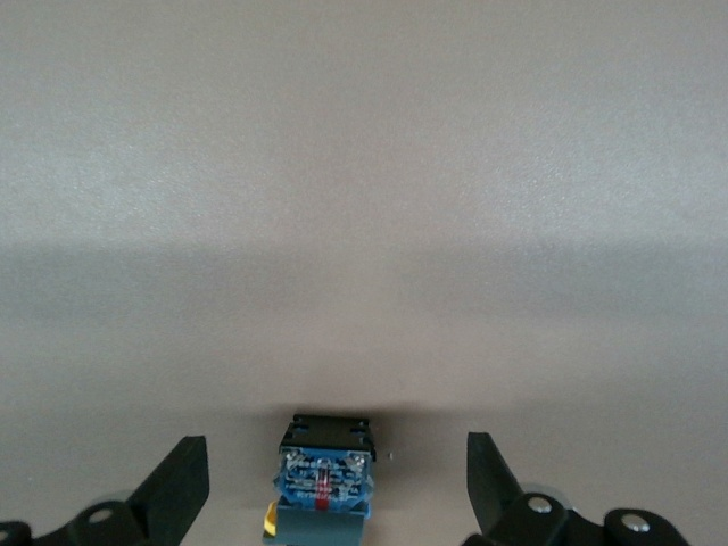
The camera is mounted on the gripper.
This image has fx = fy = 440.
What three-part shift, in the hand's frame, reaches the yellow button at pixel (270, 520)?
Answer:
Left 2.7 centimetres, down 3.0 centimetres, back 0.0 centimetres.
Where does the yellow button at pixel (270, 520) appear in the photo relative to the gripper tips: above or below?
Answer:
Below.
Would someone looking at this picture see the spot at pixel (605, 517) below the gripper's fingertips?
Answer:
Yes.
